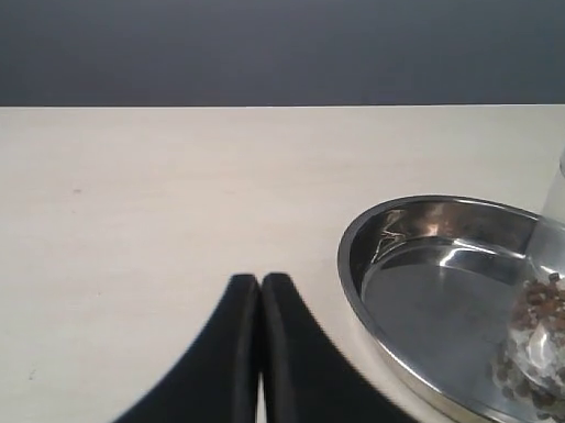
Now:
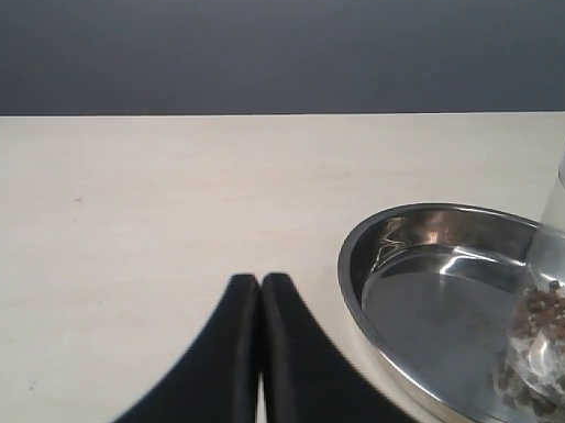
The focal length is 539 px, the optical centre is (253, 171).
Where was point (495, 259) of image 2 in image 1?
[495, 252]
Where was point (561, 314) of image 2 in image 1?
[560, 306]
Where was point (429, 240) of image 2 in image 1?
[429, 232]
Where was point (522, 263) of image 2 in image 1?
[522, 255]
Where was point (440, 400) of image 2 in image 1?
[439, 391]
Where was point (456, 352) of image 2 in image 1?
[456, 343]
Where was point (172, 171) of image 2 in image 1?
[171, 163]
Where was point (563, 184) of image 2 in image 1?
[564, 176]
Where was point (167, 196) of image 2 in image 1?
[166, 188]
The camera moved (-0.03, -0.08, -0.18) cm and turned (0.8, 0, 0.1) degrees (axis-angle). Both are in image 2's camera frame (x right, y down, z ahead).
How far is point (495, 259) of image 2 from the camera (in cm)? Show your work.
Same point in image 1: (495, 252)
Lens distortion: small
Without the rotation = (495, 252) rotated by (-0.8, 0, -0.1) degrees = (496, 259)
Shift in x = 496 − 495 = 1 px, too small to triangulate
Depth ≈ 46.0 cm
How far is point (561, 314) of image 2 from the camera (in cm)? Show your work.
Same point in image 1: (560, 306)
Lens distortion: small
Without the rotation = (560, 306) rotated by (-0.8, 0, -0.1) degrees = (561, 313)
Shift in y = 313 − 314 = -1 px, too small to triangulate
Depth ≈ 32.9 cm
